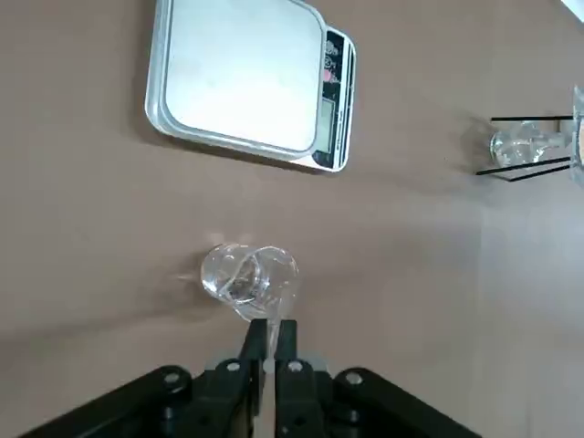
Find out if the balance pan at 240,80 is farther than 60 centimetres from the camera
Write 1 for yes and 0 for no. 0
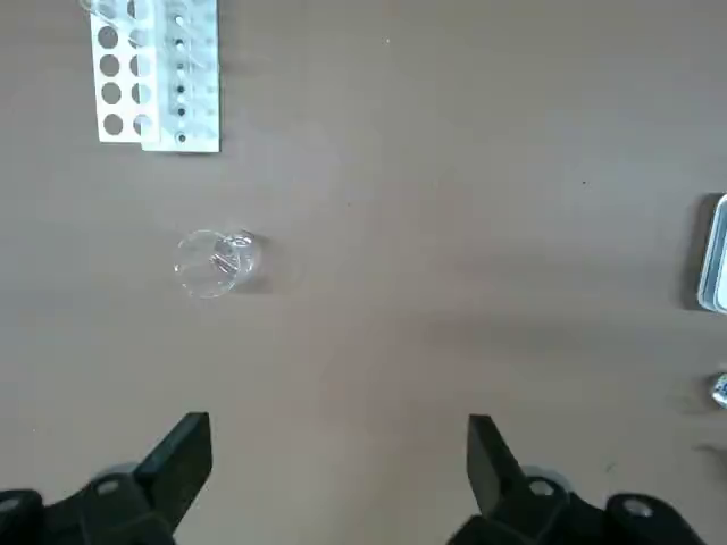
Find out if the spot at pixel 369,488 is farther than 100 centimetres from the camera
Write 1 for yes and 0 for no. 0
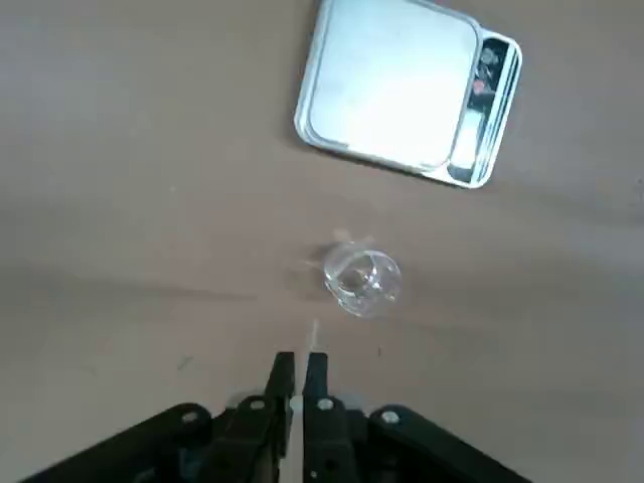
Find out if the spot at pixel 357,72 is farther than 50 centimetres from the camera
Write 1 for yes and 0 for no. 0
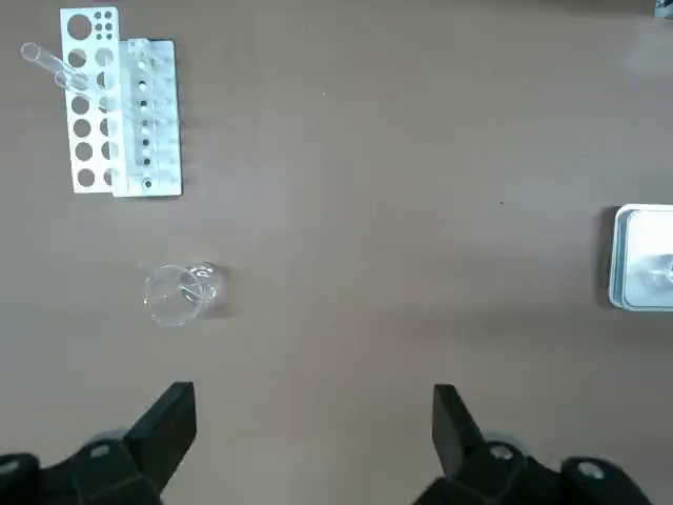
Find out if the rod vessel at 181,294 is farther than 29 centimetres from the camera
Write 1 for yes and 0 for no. 1
